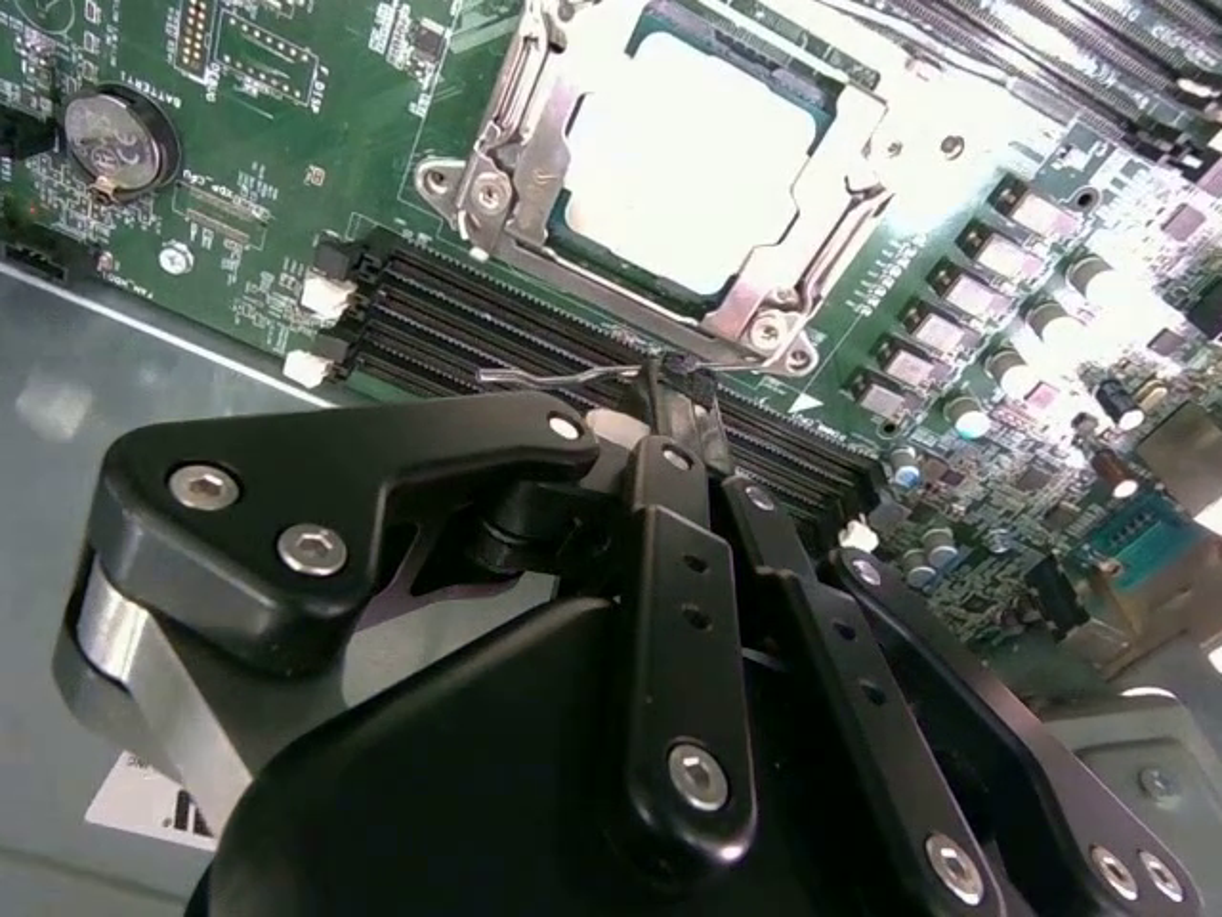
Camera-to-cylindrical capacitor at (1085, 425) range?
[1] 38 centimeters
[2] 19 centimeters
2
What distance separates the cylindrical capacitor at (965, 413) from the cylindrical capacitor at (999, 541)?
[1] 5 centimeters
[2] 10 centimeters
1
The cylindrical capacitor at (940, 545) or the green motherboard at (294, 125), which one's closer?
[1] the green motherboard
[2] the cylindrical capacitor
1
